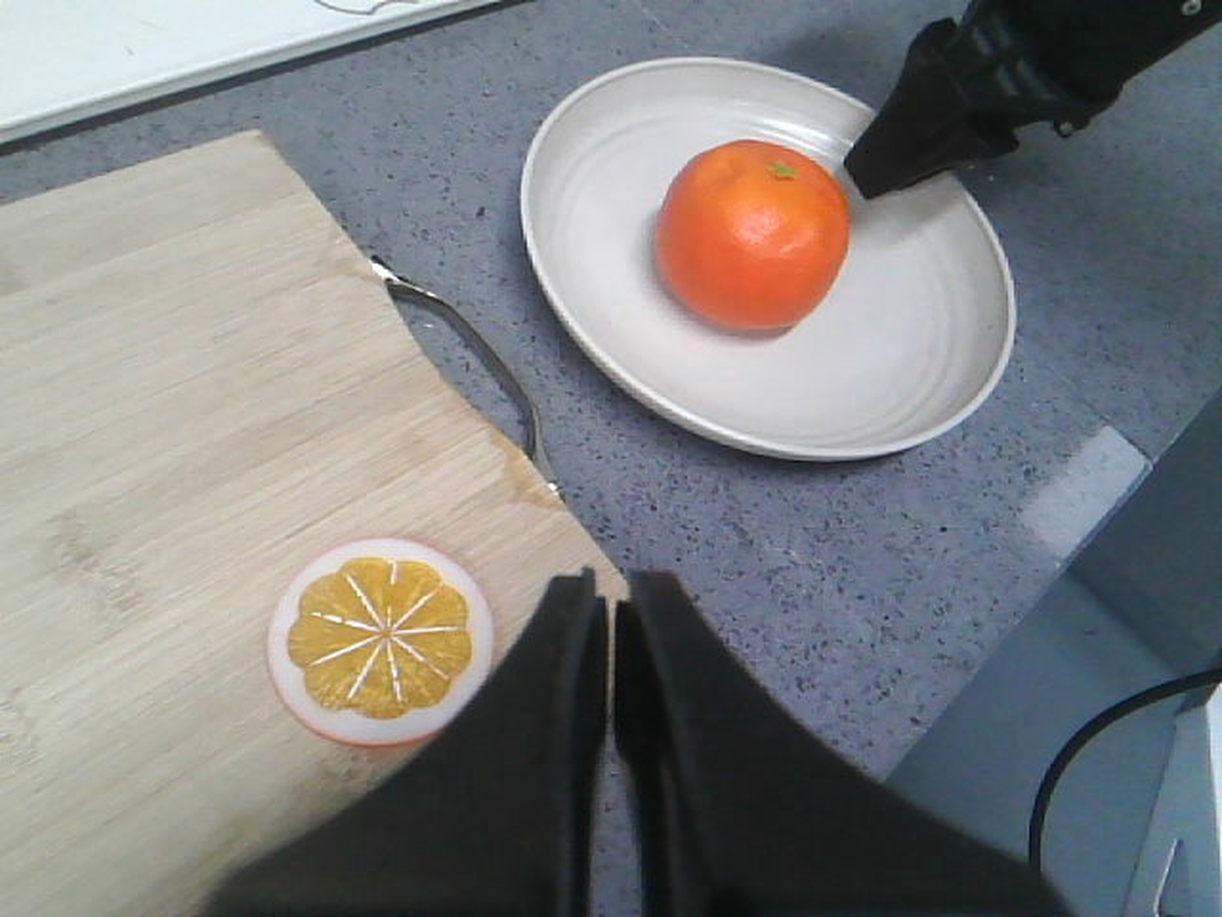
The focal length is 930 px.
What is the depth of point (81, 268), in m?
0.30
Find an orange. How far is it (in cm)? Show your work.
Pixel: (753, 218)
Edges: (667, 193), (835, 276)
Size in pixels = √((835 − 667)² + (276 − 193)²) = 187 px
Real size ≈ 6.8 cm
Distance from the camera = focal length × real size / size in pixels = 930 × 6.8 / 187 = 33.8 cm
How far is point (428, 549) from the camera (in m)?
0.27
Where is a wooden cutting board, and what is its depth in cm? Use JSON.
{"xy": [226, 409], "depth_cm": 28.1}
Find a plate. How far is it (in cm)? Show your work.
Pixel: (905, 344)
Edges: (565, 98), (957, 422)
Size in pixels = √((957 − 565)² + (422 − 98)²) = 509 px
Real size ≈ 19.6 cm
Distance from the camera = focal length × real size / size in pixels = 930 × 19.6 / 509 = 35.8 cm
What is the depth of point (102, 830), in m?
0.22
